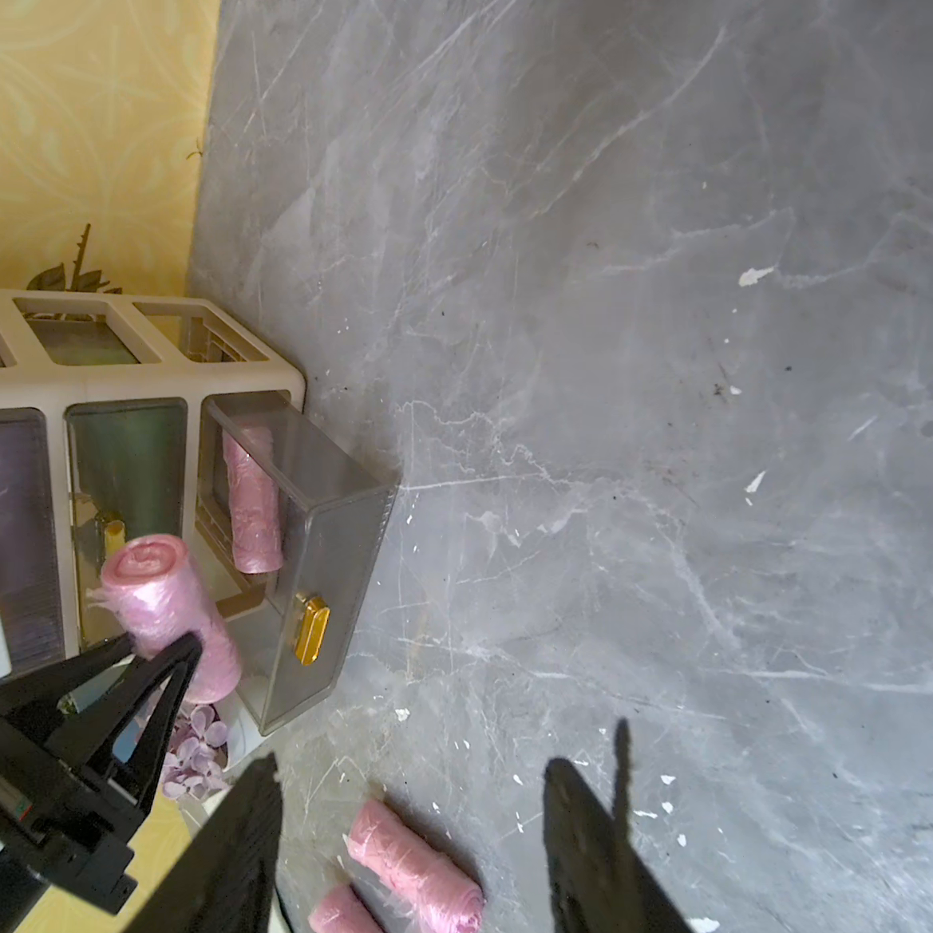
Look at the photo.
> gap between jaw tips and the pink roll near <160, 603>? (Unit: centimetres)
Around 18.8 centimetres, I'd say.
